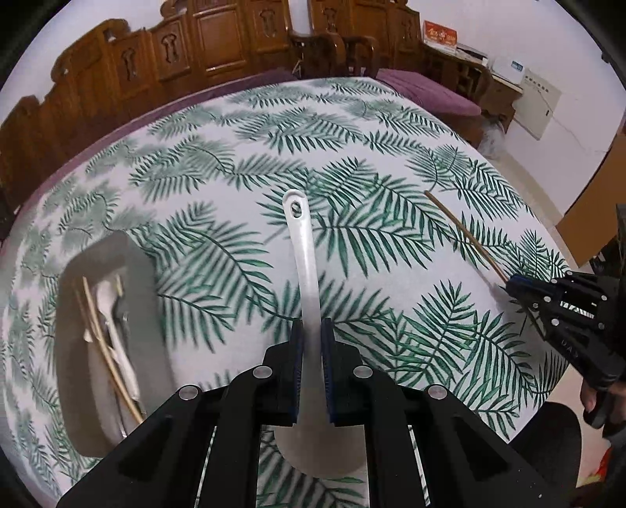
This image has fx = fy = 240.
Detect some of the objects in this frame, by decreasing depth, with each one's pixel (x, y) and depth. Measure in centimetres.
- purple seat cushion: [428, 94]; 71.5 cm
- white plastic spoon: [106, 293]; 18.6 cm

